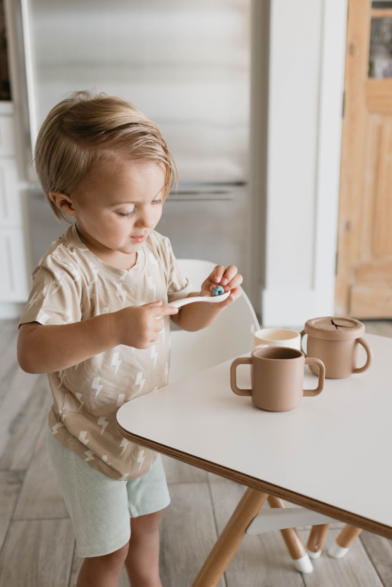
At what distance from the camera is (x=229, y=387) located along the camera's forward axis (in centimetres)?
67

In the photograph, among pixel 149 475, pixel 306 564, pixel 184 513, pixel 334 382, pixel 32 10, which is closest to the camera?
pixel 334 382

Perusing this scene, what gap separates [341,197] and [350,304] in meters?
0.61

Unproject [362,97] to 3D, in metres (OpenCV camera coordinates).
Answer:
(0.89, -1.04, 2.66)

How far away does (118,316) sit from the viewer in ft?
1.94

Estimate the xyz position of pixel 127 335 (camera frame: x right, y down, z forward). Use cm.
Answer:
(-8, 5, 58)

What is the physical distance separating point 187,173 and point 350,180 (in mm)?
904

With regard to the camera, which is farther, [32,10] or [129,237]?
[32,10]

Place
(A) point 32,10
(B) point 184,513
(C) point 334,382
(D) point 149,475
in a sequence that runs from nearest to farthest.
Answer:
(C) point 334,382 → (D) point 149,475 → (B) point 184,513 → (A) point 32,10

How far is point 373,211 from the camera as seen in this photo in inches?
110

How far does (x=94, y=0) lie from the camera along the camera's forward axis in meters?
2.47

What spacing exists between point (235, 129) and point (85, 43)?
87cm

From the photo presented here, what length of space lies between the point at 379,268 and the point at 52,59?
2083 millimetres

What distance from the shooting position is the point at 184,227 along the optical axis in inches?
109

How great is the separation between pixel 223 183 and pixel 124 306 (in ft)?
6.91

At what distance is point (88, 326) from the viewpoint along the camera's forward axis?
601 mm

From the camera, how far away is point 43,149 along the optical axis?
71 centimetres

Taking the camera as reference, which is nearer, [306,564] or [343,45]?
[306,564]

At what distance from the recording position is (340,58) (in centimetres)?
260

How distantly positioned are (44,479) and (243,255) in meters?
1.77

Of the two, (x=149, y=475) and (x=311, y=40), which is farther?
(x=311, y=40)

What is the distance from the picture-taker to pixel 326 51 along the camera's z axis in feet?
8.45

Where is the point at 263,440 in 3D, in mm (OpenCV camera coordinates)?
(72, 156, 532)
